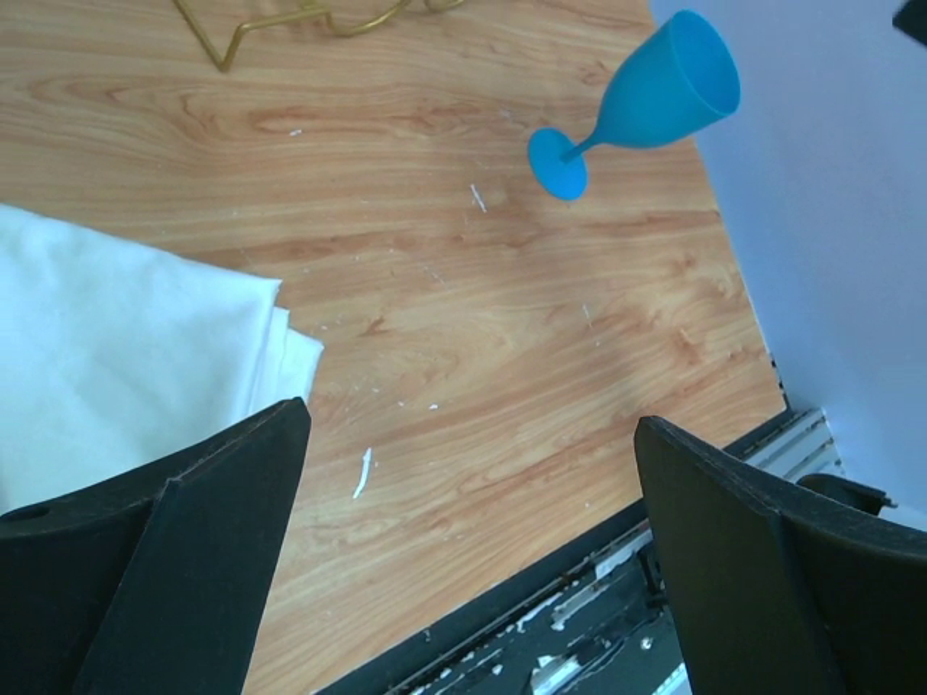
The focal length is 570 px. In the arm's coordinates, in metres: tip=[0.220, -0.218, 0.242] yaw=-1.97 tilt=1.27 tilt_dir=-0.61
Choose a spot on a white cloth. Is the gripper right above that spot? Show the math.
White cloth: pixel (139, 348)
Where the gripper would land: (256, 488)
Gap right in the picture ≈ -0.075 m
Gap up in the picture ≈ 0.066 m
Picture right, in the arm's axes = (cos(yaw), sin(yaw)) = (cos(-1.97), sin(-1.97)) = (-0.389, -0.921)
Picture up, in the arm's axes = (-sin(yaw), cos(yaw)) = (0.921, -0.389)
Move = gap right × picture right + gap up × picture up = -0.075 × (-0.389, -0.921) + 0.066 × (0.921, -0.389) = (0.090, 0.043) m
Target = tip + move = (0.220, -0.218) + (0.090, 0.043) = (0.310, -0.175) m
Length of the move = √(0.090² + 0.043²) = 0.100 m
Lined up (within 0.02 m)? 0.100 ≥ 0.02, so no
